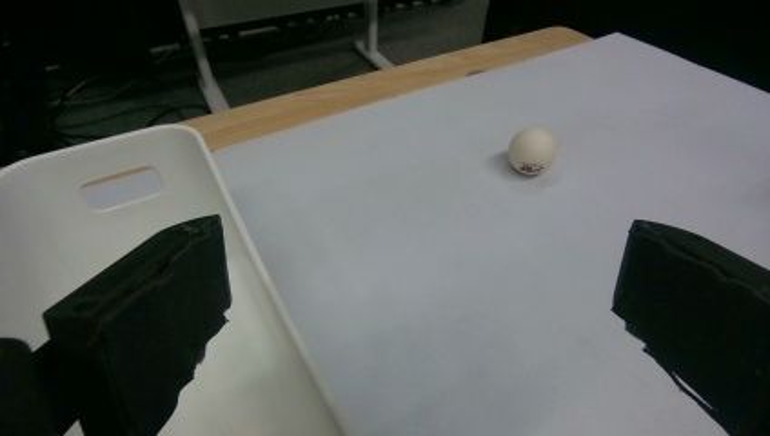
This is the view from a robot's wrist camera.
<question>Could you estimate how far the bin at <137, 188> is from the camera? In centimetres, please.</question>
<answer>The bin at <137, 188> sits about 32.2 cm away.</answer>
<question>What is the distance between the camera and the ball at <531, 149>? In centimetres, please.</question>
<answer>Close to 32.9 cm.</answer>
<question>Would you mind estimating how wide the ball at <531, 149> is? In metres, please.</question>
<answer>Around 0.038 m, I'd say.</answer>
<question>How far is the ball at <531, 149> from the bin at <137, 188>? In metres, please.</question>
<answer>approx 0.327 m</answer>
